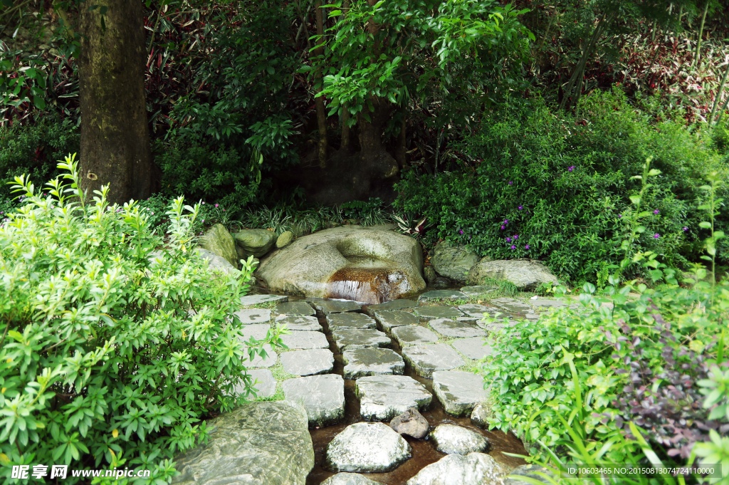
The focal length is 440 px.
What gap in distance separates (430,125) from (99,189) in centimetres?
438

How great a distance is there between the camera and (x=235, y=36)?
6.16m

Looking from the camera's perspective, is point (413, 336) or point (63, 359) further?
point (413, 336)

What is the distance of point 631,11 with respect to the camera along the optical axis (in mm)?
5535

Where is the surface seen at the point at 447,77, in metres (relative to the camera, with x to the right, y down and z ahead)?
(0.84, -1.68, 4.47)

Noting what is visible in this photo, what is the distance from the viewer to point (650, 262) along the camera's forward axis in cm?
143

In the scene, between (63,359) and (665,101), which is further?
(665,101)

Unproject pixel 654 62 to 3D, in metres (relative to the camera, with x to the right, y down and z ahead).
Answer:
(5.86, -3.64, 8.88)

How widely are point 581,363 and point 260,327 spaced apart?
2408 millimetres

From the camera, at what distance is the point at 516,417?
174 centimetres

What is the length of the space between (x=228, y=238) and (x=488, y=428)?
4.27 meters

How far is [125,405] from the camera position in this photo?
159 cm

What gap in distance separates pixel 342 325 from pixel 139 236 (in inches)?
82.2

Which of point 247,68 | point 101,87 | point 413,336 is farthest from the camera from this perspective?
point 247,68

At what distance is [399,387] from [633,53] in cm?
943

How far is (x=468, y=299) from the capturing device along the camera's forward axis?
14.2ft

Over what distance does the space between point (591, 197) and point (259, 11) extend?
4.95 metres

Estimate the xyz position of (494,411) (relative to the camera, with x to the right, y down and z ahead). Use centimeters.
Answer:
(57, 74, 192)

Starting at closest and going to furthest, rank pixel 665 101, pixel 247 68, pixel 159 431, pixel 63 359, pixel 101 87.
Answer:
pixel 63 359 → pixel 159 431 → pixel 101 87 → pixel 247 68 → pixel 665 101

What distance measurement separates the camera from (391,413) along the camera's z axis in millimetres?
2219

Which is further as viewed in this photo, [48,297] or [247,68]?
[247,68]

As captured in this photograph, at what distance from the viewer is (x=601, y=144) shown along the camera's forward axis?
529 cm

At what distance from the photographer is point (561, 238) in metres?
4.75
